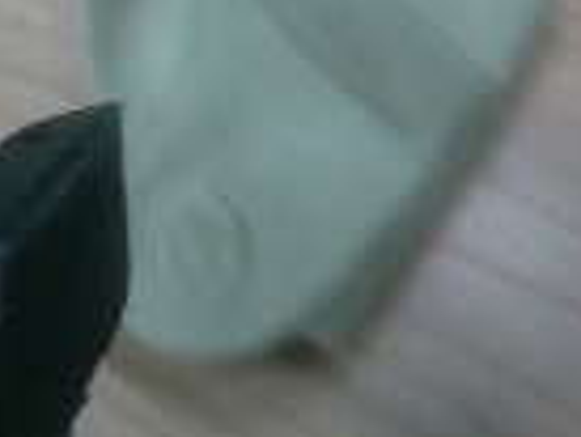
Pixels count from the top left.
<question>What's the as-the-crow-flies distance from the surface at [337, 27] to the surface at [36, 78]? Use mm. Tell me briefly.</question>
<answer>My estimate is 63 millimetres.</answer>
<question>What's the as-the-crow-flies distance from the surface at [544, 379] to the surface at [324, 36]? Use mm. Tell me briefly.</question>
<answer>My estimate is 68 millimetres.</answer>
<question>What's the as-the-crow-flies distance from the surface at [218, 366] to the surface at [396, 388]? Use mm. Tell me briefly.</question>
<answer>My estimate is 29 millimetres.</answer>
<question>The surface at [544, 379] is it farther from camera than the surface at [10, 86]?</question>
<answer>No.</answer>
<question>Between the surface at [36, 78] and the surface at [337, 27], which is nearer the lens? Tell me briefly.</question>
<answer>Should be the surface at [337, 27].</answer>
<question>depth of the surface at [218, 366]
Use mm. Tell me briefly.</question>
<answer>Depth: 154 millimetres.</answer>
